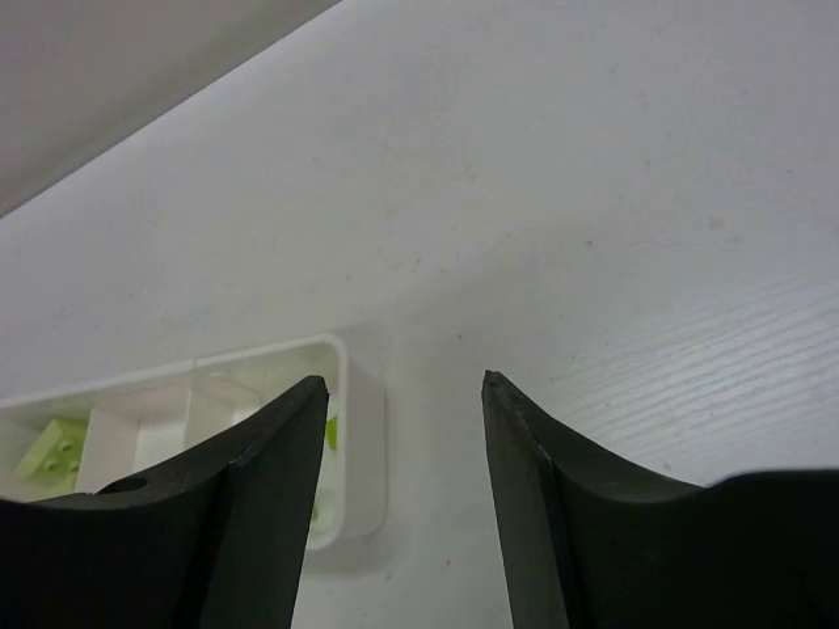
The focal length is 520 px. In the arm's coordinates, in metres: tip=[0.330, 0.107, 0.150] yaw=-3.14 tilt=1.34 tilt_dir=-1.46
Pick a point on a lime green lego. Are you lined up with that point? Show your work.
Lime green lego: pixel (50, 464)
Going straight down, the gripper lands at: (524, 458)
Gap right in the picture ≈ -0.317 m
Gap up in the picture ≈ 0.015 m
Picture right, in the arm's axes = (cos(yaw), sin(yaw)) = (cos(-3.14), sin(-3.14)) = (-1.000, -0.002)
Picture up, in the arm's axes = (-sin(yaw), cos(yaw)) = (0.002, -1.000)
Move = gap right · picture right + gap up · picture up = -0.317 · (-1.000, -0.002) + 0.015 · (0.002, -1.000) = (0.317, -0.014) m
Goal = tip + move = (0.330, 0.107) + (0.317, -0.014) = (0.647, 0.093) m
Length of the move = √(0.317² + (-0.014)²) = 0.317 m
Lined up (within 0.02 m)? 0.317 ≥ 0.02, so no
